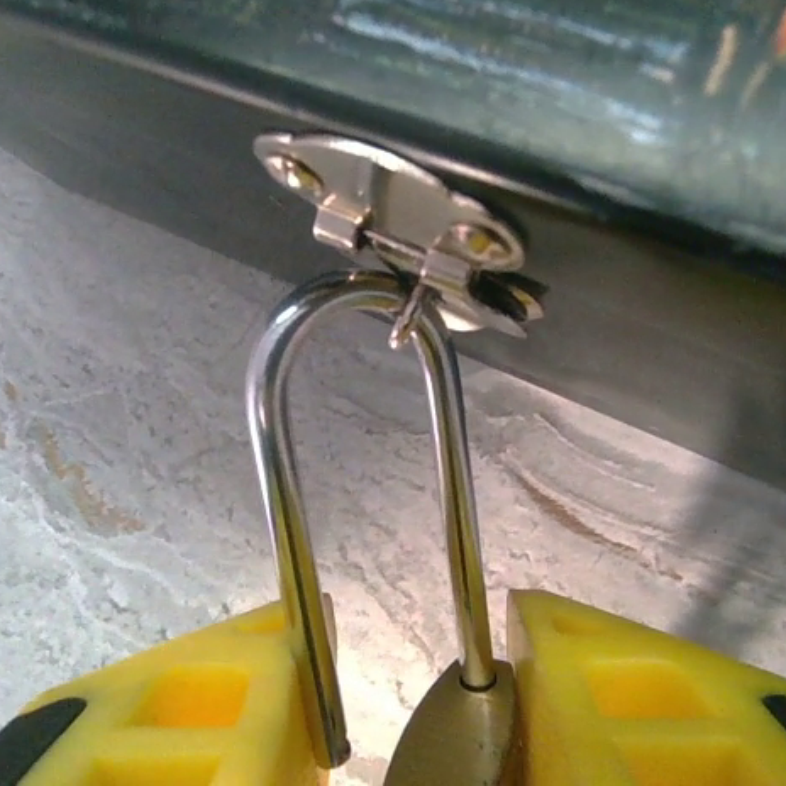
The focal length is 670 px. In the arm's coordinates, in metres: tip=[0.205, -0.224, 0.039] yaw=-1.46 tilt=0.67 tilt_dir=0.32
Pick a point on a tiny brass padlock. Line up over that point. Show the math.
Tiny brass padlock: at (458, 736)
Where the gripper would land: (441, 606)
Gap right in the picture: about 0.007 m
Gap up in the picture: about -0.009 m
Picture right, in the arm's axes = (cos(yaw), sin(yaw)) = (cos(-1.46), sin(-1.46)) = (0.111, -0.994)
Picture up, in the arm's axes = (-sin(yaw), cos(yaw)) = (0.994, 0.111)
Move = gap right * picture right + gap up * picture up = 0.007 * (0.111, -0.994) + (-0.009) * (0.994, 0.111) = (-0.008, -0.008) m
Target = tip + move = (0.205, -0.224) + (-0.008, -0.008) = (0.197, -0.232) m
Length of the move = sqrt((-0.008)^2 + (-0.008)^2) = 0.011 m
Lined up before the move (within 0.02 m)? 0.011 < 0.02, so yes
